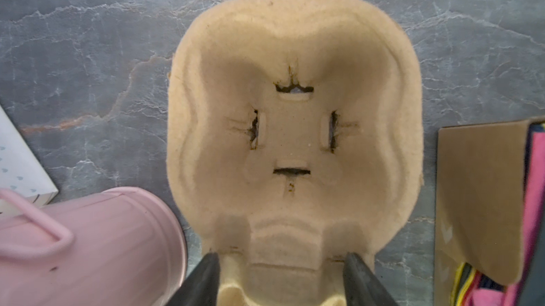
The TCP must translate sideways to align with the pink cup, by 3.3 inches to the left.
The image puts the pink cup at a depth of 3.6 inches.
